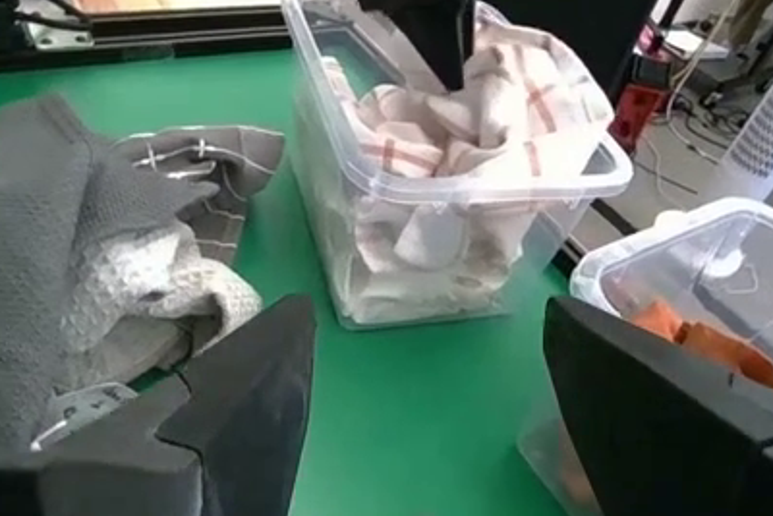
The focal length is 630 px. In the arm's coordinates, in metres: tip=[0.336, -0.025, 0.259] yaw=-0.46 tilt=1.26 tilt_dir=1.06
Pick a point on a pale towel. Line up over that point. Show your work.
Pale towel: pixel (151, 298)
Spot straight below the gripper: below the picture
Gap right in the picture ≈ -0.095 m
Gap up in the picture ≈ 0.135 m
Picture right, in the arm's axes = (cos(yaw), sin(yaw)) = (cos(-0.46), sin(-0.46)) = (0.896, -0.444)
Picture up, in the arm's axes = (-sin(yaw), cos(yaw)) = (0.444, 0.896)
Move = gap right × picture right + gap up × picture up = -0.095 × (0.896, -0.444) + 0.135 × (0.444, 0.896) = (-0.025, 0.163) m
Goal = tip + move = (0.336, -0.025) + (-0.025, 0.163) = (0.311, 0.138) m
Length of the move = √((-0.025)² + 0.163²) = 0.165 m
Already lined up (within 0.02 m)? 0.165 ≥ 0.02, so no
